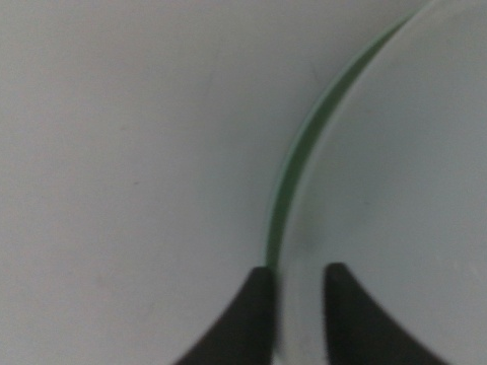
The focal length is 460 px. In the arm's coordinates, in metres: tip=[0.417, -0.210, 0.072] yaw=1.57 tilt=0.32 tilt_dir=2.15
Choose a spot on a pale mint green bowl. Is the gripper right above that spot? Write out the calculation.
Pale mint green bowl: at (291, 173)
Where the gripper would land: (263, 248)
Gap right in the picture ~ 0.012 m
Gap up in the picture ~ 0.026 m
Picture right, in the arm's axes = (cos(yaw), sin(yaw)) = (cos(1.57), sin(1.57)) = (0.001, 1.000)
Picture up, in the arm's axes = (-sin(yaw), cos(yaw)) = (-1.000, 0.001)
Move = gap right * picture right + gap up * picture up = 0.012 * (0.001, 1.000) + 0.026 * (-1.000, 0.001) = (-0.026, 0.012) m
New position = tip + move = (0.417, -0.210) + (-0.026, 0.012) = (0.391, -0.198) m
Length of the move = sqrt((-0.026)**2 + 0.012**2) = 0.029 m
Lined up (within 0.02 m)? 0.029 >= 0.02, so no
